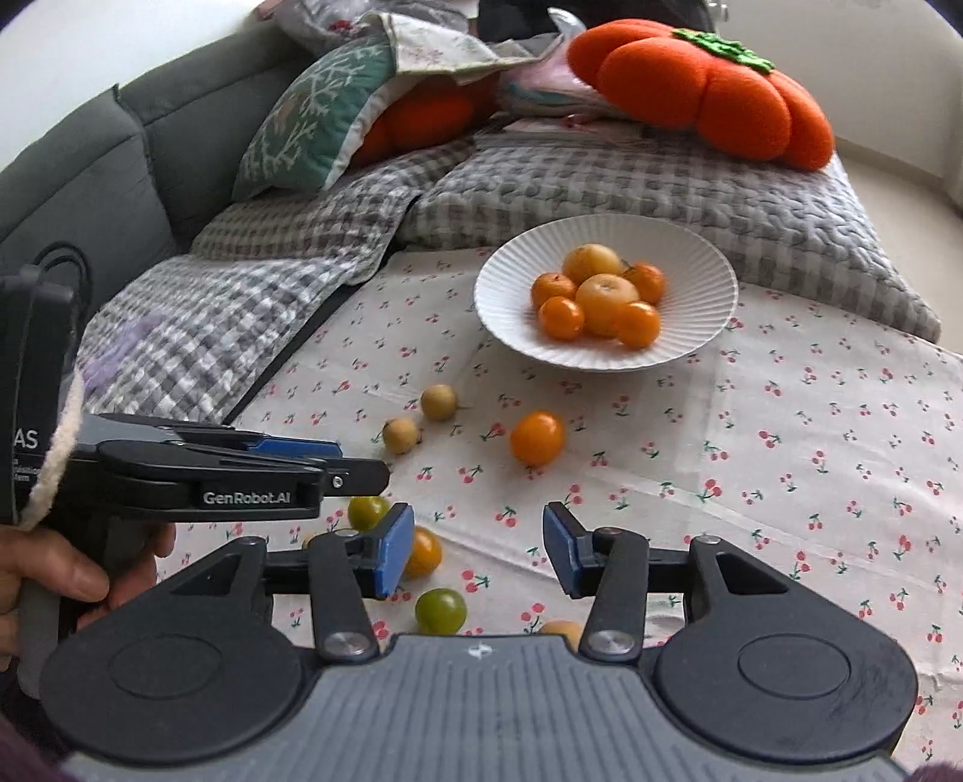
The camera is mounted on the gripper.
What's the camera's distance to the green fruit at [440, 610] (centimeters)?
Estimated at 22.0 cm.
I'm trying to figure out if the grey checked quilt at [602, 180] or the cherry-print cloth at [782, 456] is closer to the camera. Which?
Should be the cherry-print cloth.
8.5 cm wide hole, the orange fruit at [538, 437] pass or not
yes
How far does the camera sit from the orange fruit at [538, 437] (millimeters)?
276 mm from the camera.
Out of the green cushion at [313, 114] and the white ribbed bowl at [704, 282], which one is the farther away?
The green cushion is farther.
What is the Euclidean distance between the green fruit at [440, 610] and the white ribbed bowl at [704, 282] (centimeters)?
Close to 30.6 cm.
